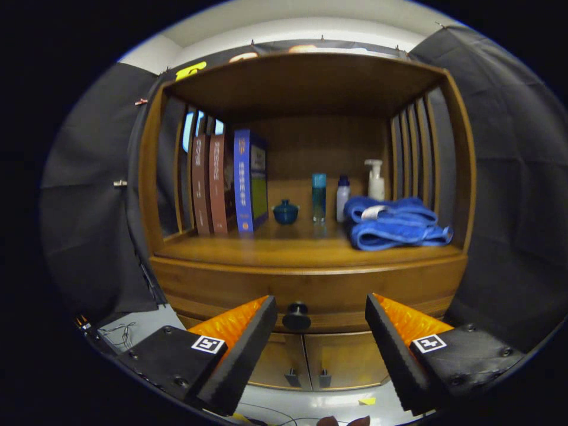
Given the surface at <312, 293> and the surface at <338, 245>, return the one closer to the camera. Tell me briefly. That would be the surface at <312, 293>.
Tell me how far into the scene the surface at <323, 185> sits, measured from the camera. Tell me briefly. It's 484 mm away.
Compared with the surface at <410, 254>, is the surface at <376, 119> closer to the camera? Answer yes or no. No
i need the depth for the surface at <322, 200>
Tell me briefly. Somewhere near 506 mm.
